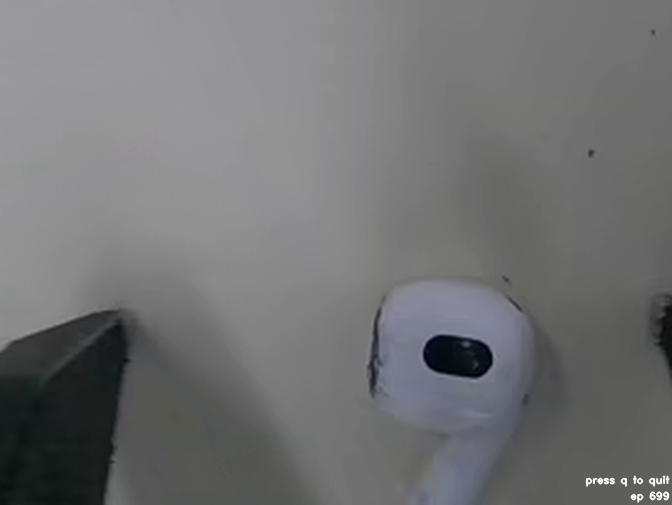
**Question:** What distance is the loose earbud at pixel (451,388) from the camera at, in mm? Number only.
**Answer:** 97

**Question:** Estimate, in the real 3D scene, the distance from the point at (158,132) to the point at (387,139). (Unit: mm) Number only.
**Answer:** 23

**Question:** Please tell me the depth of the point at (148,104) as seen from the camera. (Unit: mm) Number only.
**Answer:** 96

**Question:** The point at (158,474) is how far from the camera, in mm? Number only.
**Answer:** 108

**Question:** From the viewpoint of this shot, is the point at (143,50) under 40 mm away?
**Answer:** nope

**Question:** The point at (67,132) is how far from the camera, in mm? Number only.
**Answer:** 97

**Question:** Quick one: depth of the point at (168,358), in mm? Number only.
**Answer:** 104

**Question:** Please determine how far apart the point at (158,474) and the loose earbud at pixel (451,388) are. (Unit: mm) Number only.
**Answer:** 35

